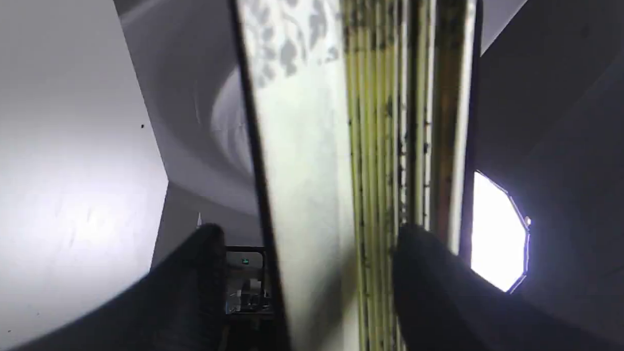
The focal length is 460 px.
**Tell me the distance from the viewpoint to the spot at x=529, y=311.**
It's roughly 3.0 inches from the lens.

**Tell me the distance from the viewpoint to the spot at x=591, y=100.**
It's roughly 133.2 inches from the lens.

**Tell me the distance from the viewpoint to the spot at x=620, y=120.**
It's roughly 132.0 inches from the lens.

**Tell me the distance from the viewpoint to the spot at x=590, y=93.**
It's roughly 133.0 inches from the lens.

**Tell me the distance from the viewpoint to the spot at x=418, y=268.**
It's roughly 4.0 inches from the lens.

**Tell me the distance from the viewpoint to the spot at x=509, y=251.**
It's roughly 111.0 inches from the lens.

